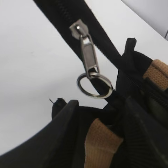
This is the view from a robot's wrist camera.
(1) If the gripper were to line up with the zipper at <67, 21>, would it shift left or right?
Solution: left
